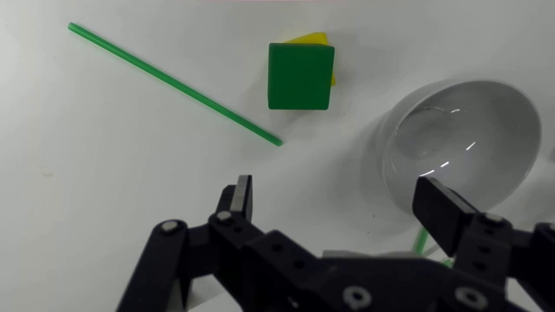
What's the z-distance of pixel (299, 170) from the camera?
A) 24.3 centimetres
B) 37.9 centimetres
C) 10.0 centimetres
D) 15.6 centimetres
B) 37.9 centimetres

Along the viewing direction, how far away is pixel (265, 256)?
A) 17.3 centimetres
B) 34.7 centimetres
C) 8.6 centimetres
C) 8.6 centimetres

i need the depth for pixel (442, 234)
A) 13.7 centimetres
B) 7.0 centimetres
A) 13.7 centimetres

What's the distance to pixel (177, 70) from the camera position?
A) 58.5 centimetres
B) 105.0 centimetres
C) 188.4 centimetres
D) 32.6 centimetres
D) 32.6 centimetres

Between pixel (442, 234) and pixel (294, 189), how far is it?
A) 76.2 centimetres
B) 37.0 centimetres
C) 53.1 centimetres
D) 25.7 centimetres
D) 25.7 centimetres

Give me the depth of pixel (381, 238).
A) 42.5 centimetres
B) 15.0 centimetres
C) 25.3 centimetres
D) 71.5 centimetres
A) 42.5 centimetres

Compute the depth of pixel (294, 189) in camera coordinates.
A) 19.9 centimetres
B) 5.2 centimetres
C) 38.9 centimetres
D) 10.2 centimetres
C) 38.9 centimetres

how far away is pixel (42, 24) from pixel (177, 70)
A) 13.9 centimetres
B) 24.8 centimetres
A) 13.9 centimetres

